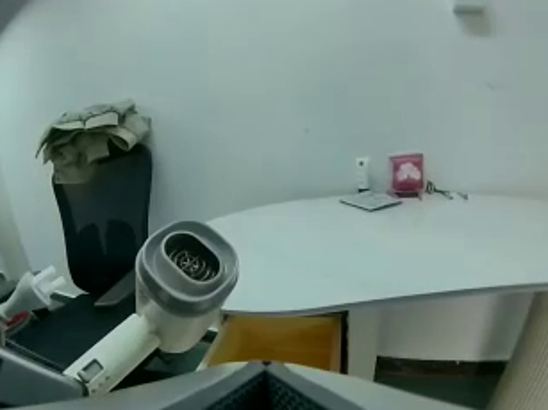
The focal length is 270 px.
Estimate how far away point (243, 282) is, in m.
0.39
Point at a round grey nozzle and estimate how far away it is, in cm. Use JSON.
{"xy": [184, 268], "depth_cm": 17.1}
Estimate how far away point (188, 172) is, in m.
0.99
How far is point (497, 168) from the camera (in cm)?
61.9
